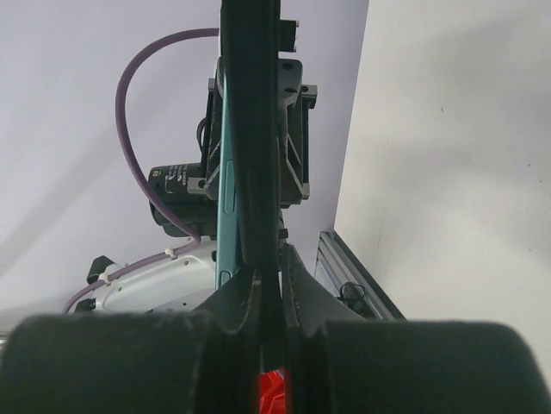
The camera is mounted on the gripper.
[request] Depth to point (349, 146), please. Use cm.
[reply] 67.6 centimetres
[request] How far is it from point (301, 285) over to point (366, 164), in cm?
[reply] 53.0 centimetres
[request] Need depth of point (80, 260) from the camera. Use cm.
[reply] 76.6 centimetres
